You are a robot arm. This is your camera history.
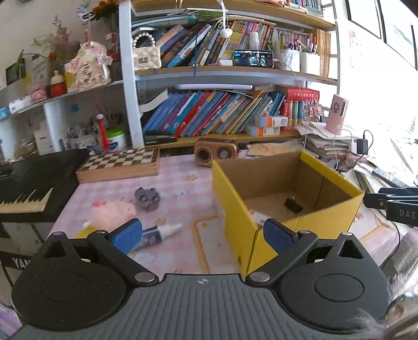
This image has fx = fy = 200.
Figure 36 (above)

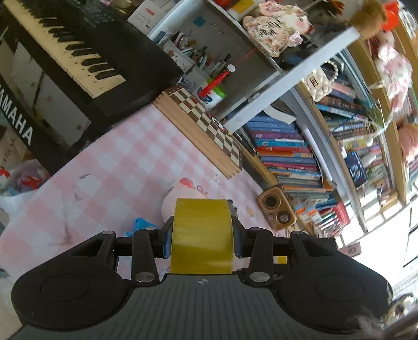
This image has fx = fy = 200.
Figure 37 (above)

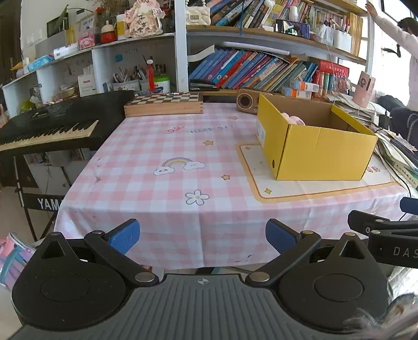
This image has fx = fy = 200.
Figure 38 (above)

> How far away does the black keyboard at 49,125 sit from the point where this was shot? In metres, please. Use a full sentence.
The estimated depth of the black keyboard at 49,125 from the camera is 0.607 metres.
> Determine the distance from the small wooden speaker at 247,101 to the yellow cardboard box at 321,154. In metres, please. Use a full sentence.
distance from the small wooden speaker at 247,101 to the yellow cardboard box at 321,154 is roughly 0.396 metres
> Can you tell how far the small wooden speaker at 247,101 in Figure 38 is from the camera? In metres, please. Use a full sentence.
Along the camera's viewing axis, the small wooden speaker at 247,101 in Figure 38 is 0.640 metres out.
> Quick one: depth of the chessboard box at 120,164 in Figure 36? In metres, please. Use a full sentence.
The depth of the chessboard box at 120,164 in Figure 36 is 0.581 metres.
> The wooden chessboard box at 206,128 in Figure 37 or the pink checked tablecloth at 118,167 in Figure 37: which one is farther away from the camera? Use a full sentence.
Between the wooden chessboard box at 206,128 in Figure 37 and the pink checked tablecloth at 118,167 in Figure 37, the object deeper in the scene is the wooden chessboard box.
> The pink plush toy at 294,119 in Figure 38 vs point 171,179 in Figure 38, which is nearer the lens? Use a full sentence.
Out of the pink plush toy at 294,119 in Figure 38 and point 171,179 in Figure 38, closest to the camera is point 171,179 in Figure 38.
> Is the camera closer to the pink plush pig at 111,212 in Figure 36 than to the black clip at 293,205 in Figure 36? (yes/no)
Yes
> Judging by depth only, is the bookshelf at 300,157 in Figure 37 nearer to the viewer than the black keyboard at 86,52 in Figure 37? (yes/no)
No
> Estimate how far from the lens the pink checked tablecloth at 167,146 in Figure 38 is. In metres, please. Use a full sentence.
The scene depth at the pink checked tablecloth at 167,146 in Figure 38 is 0.469 metres.
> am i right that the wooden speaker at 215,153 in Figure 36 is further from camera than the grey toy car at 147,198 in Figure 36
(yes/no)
Yes
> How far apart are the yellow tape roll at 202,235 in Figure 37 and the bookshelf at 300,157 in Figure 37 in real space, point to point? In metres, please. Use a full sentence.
The yellow tape roll at 202,235 in Figure 37 and the bookshelf at 300,157 in Figure 37 sit about 0.708 metres from each other.
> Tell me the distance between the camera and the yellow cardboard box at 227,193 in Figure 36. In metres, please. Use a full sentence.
The yellow cardboard box at 227,193 in Figure 36 lies at roughly 0.329 metres from the camera.
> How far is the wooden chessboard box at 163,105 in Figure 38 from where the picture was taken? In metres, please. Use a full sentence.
By my estimate, the wooden chessboard box at 163,105 in Figure 38 is 0.634 metres from the camera.
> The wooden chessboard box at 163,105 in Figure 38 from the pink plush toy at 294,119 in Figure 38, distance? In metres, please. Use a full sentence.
In the real scene, the wooden chessboard box at 163,105 in Figure 38 and the pink plush toy at 294,119 in Figure 38 are separated by 0.426 metres, point to point.
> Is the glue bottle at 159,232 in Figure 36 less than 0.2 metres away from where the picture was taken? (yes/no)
No
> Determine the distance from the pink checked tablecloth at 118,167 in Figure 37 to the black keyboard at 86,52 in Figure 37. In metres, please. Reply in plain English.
Straight-line distance, the pink checked tablecloth at 118,167 in Figure 37 to the black keyboard at 86,52 in Figure 37: 0.300 metres.
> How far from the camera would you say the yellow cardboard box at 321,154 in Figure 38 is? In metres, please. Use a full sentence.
Looking through the camera, the yellow cardboard box at 321,154 in Figure 38 is about 0.317 metres away.
